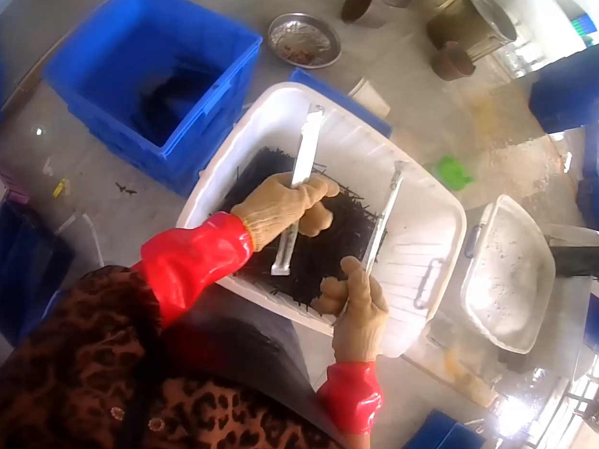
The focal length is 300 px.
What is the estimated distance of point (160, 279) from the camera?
0.312 meters

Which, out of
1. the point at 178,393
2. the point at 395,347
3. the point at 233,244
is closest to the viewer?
the point at 178,393

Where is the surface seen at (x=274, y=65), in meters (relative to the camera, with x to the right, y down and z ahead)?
(-0.144, -0.835, 1.378)

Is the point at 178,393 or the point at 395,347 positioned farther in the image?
the point at 395,347

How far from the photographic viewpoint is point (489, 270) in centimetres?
110.4

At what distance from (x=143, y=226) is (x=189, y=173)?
436 millimetres

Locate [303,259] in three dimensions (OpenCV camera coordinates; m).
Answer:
(0.014, 0.115, 0.956)

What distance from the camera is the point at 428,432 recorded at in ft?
4.063

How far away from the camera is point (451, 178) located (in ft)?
4.383

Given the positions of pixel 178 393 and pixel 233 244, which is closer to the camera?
pixel 178 393

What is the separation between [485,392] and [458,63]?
2.191m

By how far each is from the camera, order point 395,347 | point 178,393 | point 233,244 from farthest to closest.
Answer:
point 395,347 > point 233,244 > point 178,393

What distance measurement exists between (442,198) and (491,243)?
0.561 meters

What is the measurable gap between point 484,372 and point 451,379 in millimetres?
322

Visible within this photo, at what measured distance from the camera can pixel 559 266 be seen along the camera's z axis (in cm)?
116.5

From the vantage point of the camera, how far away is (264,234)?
37.7cm

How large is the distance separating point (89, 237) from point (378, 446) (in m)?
1.920

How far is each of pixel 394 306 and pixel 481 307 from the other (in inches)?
21.93

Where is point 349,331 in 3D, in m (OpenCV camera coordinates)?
(0.069, 0.148, 0.387)

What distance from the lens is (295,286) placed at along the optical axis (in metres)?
0.952

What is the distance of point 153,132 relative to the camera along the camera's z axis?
0.820 meters

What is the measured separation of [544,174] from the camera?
1.935m
